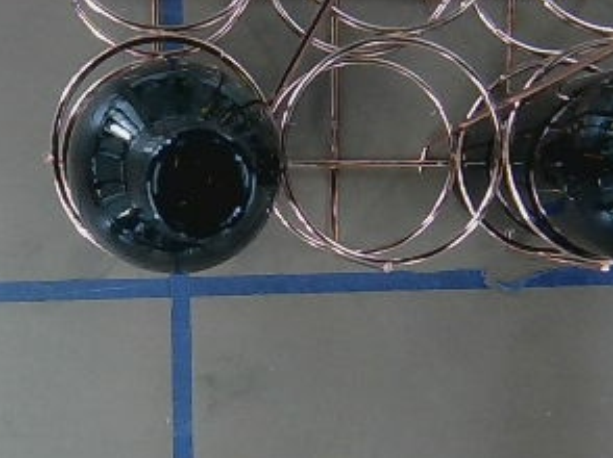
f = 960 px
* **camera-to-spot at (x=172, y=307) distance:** 47.4 centimetres.
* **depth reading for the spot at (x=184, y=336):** 47.5 centimetres.
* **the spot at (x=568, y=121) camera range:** 36.2 centimetres.
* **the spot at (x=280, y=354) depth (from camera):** 48.3 centimetres.
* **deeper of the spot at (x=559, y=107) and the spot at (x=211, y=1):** The spot at (x=211, y=1).
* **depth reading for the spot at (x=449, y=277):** 49.6 centimetres.
